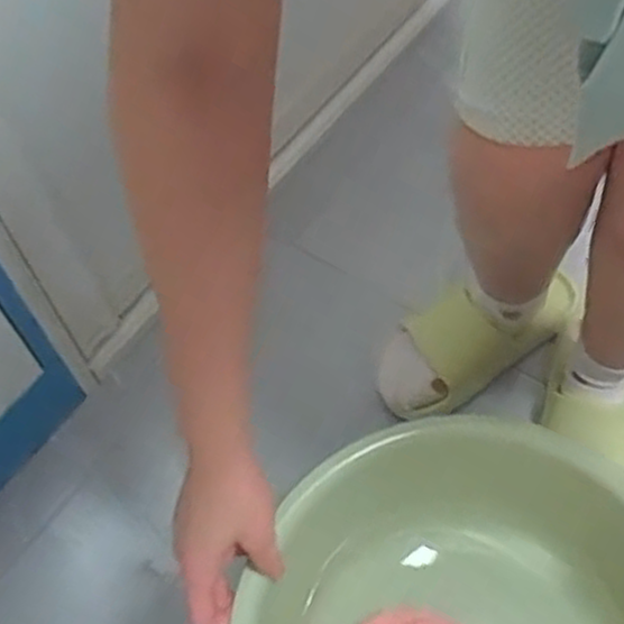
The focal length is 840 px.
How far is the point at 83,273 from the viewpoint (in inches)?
33.78

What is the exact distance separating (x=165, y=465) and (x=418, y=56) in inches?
26.64

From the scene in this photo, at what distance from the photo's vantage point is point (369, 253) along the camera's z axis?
1.228 metres

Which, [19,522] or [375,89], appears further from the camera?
[375,89]

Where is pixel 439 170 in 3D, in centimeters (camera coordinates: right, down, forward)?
(18.8, -20.5, 125.2)

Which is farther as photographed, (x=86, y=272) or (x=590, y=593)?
(x=86, y=272)

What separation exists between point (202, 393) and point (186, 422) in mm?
31

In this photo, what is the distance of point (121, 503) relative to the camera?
2.911 feet

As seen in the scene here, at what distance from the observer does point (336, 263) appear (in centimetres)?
120.9

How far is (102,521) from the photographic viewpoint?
2.862 ft

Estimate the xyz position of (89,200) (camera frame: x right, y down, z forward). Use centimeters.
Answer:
(-20.9, -10.3, 84.0)

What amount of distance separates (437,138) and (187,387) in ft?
2.896

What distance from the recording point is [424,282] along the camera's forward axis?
49.37 inches

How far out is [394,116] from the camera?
47.96 inches

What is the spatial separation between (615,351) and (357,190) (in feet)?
1.766

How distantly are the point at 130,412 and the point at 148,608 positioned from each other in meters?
0.206

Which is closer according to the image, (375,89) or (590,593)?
(590,593)

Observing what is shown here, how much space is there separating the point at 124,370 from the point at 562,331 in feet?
1.583

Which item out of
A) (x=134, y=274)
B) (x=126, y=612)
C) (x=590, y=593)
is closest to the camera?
(x=590, y=593)

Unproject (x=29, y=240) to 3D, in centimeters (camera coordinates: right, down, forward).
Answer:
(-24.4, -5.9, 77.1)

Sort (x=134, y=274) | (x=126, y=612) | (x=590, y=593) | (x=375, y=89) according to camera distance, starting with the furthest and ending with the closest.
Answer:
1. (x=375, y=89)
2. (x=134, y=274)
3. (x=126, y=612)
4. (x=590, y=593)

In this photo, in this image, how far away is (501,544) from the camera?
64.1 centimetres

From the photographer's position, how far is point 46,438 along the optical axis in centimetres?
88.1
